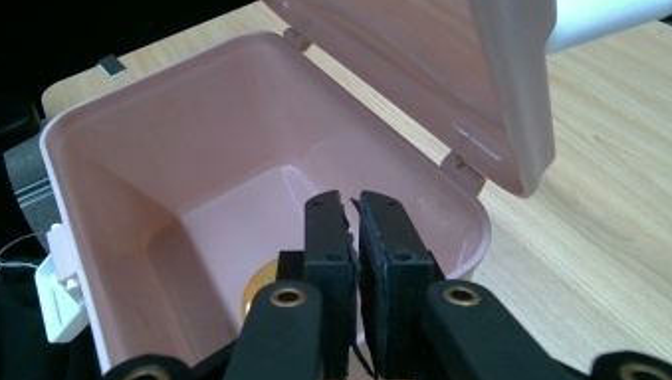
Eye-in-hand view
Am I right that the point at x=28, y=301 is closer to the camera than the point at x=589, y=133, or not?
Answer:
Yes.
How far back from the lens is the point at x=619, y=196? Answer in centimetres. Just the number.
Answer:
32.8
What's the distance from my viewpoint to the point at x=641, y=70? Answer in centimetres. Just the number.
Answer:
41.4
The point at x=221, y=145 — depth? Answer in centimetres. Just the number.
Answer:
32.8
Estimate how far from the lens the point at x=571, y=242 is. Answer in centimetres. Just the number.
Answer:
30.7
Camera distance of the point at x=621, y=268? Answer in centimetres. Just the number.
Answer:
29.2
